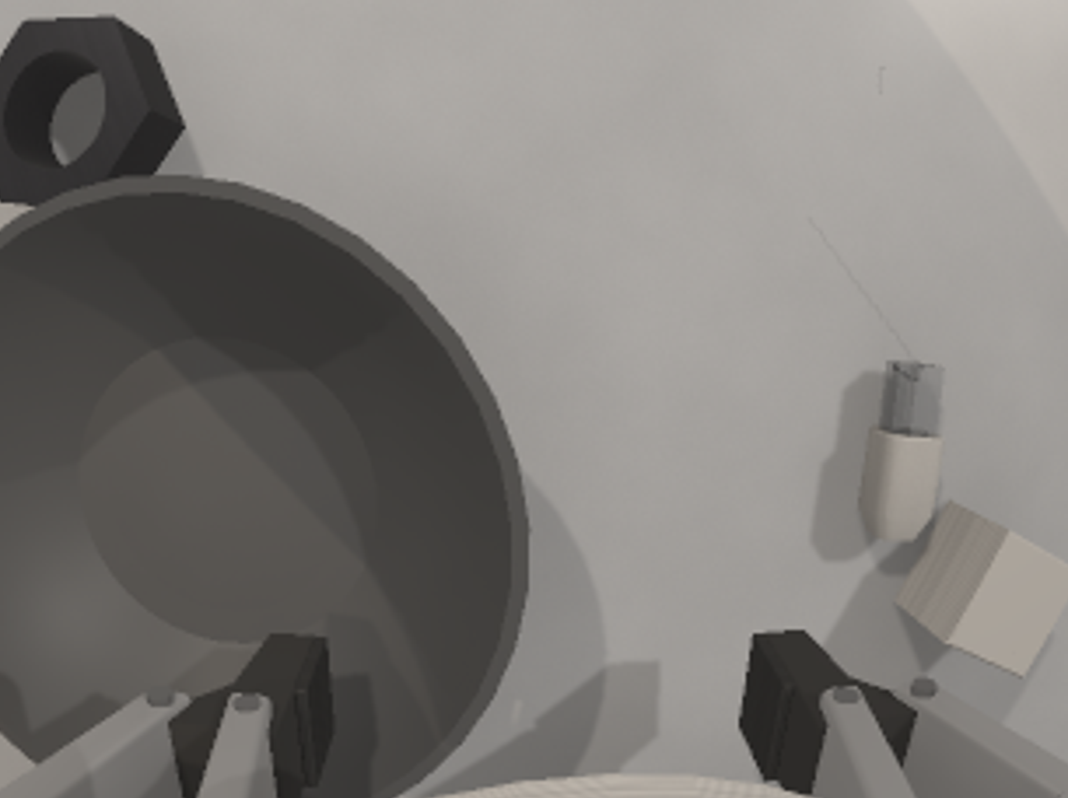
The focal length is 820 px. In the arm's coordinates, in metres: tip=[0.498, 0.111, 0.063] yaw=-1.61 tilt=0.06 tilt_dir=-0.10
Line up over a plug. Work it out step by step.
Plug: pixel (905, 453)
Where the gripper would land: (534, 632)
Error right in the picture ≈ 0.076 m
Error up in the picture ≈ 0.043 m
Picture right, in the arm's axes = (cos(yaw), sin(yaw)) = (cos(-1.61), sin(-1.61)) = (-0.039, -0.999)
Picture up, in the arm's axes = (-sin(yaw), cos(yaw)) = (0.999, -0.039)
Move = error right * picture right + error up * picture up = 0.076 * (-0.039, -0.999) + 0.043 * (0.999, -0.039) = (0.040, -0.078) m
New position = tip + move = (0.498, 0.111) + (0.040, -0.078) = (0.538, 0.033) m
Distance to move = sqrt(0.040^2 + (-0.078)^2) = 0.088 m
Lined up before the move (within 0.02 m)? 0.088 >= 0.02, so no
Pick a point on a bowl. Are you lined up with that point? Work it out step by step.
Bowl: pixel (208, 477)
Where the gripper would land: (534, 632)
Error right in the picture ≈ -0.069 m
Error up in the picture ≈ 0.035 m
Picture right, in the arm's axes = (cos(yaw), sin(yaw)) = (cos(-1.61), sin(-1.61)) = (-0.039, -0.999)
Picture up, in the arm's axes = (-sin(yaw), cos(yaw)) = (0.999, -0.039)
Move = error right * picture right + error up * picture up = -0.069 * (-0.039, -0.999) + 0.035 * (0.999, -0.039) = (0.038, 0.068) m
New position = tip + move = (0.498, 0.111) + (0.038, 0.068) = (0.536, 0.179) m
Distance to move = sqrt(0.038^2 + 0.068^2) = 0.078 m
Lined up (within 0.02 m)? 0.078 >= 0.02, so no
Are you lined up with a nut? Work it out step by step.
Nut: pixel (40, 92)
Where the gripper would land: (534, 632)
Error right in the picture ≈ -0.108 m
Error up in the picture ≈ 0.119 m
Picture right, in the arm's axes = (cos(yaw), sin(yaw)) = (cos(-1.61), sin(-1.61)) = (-0.039, -0.999)
Picture up, in the arm's axes = (-sin(yaw), cos(yaw)) = (0.999, -0.039)
Move = error right * picture right + error up * picture up = -0.108 * (-0.039, -0.999) + 0.119 * (0.999, -0.039) = (0.123, 0.103) m
New position = tip + move = (0.498, 0.111) + (0.123, 0.103) = (0.621, 0.214) m
Distance to move = sqrt(0.123^2 + 0.103^2) = 0.160 m
Lined up (within 0.02 m)? 0.160 >= 0.02, so no
